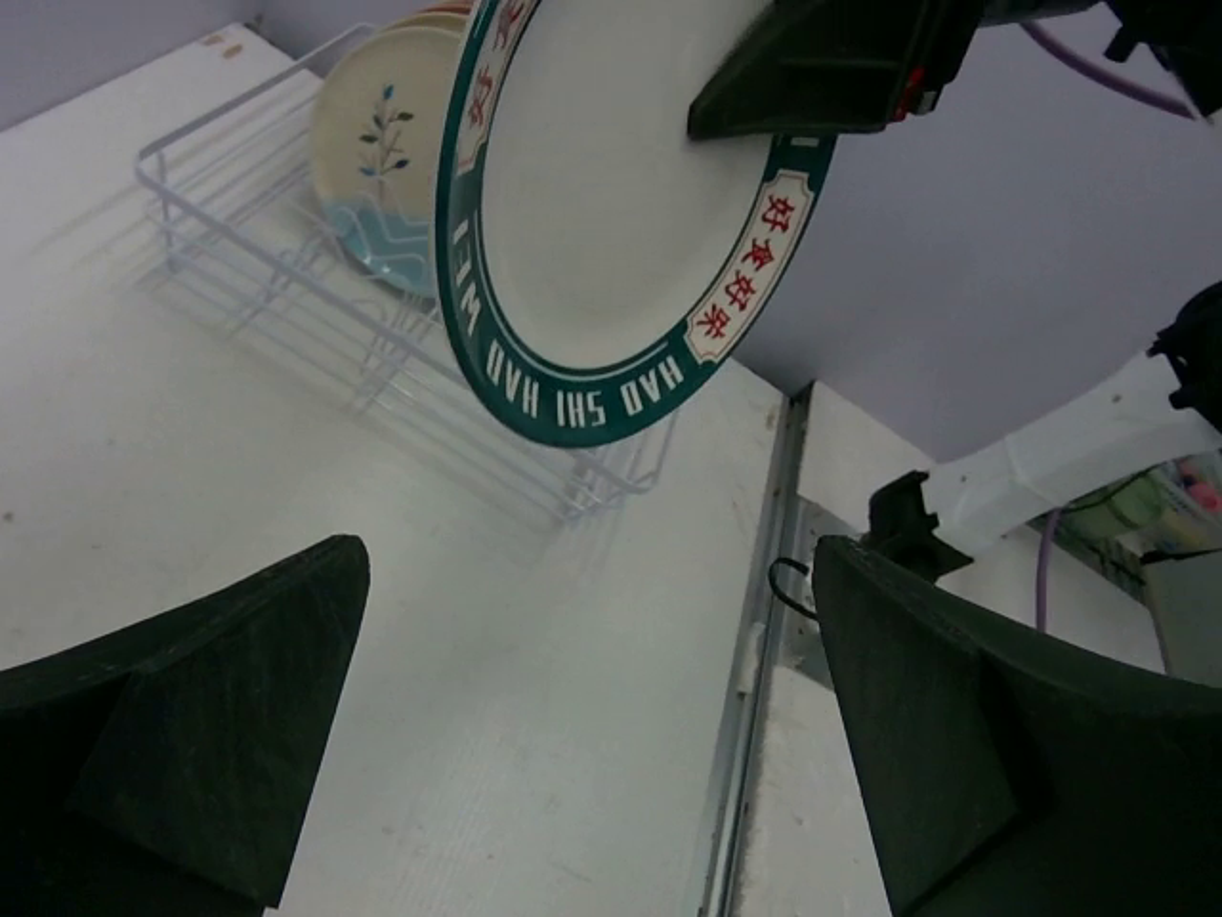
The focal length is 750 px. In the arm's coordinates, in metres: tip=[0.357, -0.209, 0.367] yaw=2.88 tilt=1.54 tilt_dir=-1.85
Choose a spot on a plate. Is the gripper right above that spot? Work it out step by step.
Plate: at (608, 249)
Where the gripper would land: (294, 853)
Offset right in the image: about 0.019 m
Offset up in the image: about 0.143 m
Image right, in the arm's axes = (cos(yaw), sin(yaw)) = (cos(2.88), sin(2.88)) = (-0.966, 0.259)
Image up, in the arm's axes = (-sin(yaw), cos(yaw)) = (-0.259, -0.966)
Move = offset right * image right + offset up * image up = 0.019 * (-0.966, 0.259) + 0.143 * (-0.259, -0.966) = (-0.055, -0.133) m
Goal = tip + move = (0.357, -0.209) + (-0.055, -0.133) = (0.302, -0.342) m
Distance to move = sqrt((-0.055)^2 + (-0.133)^2) = 0.144 m
Lined up (within 0.02 m)? 0.144 >= 0.02, so no
